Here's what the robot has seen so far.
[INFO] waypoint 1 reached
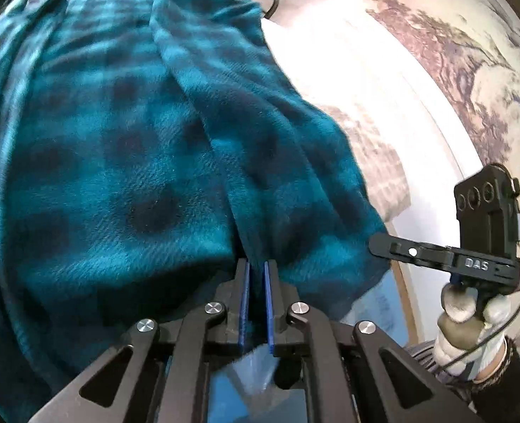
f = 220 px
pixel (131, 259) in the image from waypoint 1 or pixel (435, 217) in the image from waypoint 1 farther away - Pixel (435, 217) in the image from waypoint 1
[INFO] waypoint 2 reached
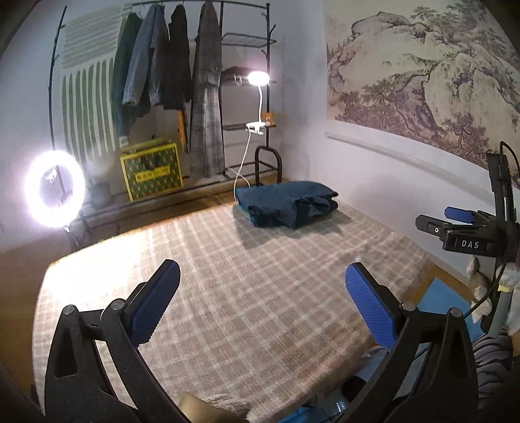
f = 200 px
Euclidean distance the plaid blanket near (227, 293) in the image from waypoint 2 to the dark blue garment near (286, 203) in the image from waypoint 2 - 0.355 metres
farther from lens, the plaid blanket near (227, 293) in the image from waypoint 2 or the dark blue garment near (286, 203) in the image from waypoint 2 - The dark blue garment
